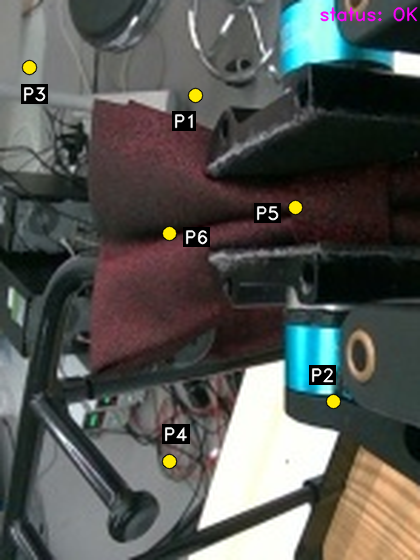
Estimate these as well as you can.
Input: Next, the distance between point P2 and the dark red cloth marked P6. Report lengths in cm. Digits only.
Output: 6.0
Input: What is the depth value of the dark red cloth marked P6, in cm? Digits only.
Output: 12.9
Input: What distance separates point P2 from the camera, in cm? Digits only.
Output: 8.0
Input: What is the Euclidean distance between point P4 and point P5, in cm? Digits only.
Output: 166.5
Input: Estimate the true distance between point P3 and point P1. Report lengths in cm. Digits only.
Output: 107.8
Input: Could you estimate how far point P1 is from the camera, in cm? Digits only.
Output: 152.7
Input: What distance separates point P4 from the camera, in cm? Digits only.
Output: 168.6
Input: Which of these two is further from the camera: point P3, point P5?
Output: point P3
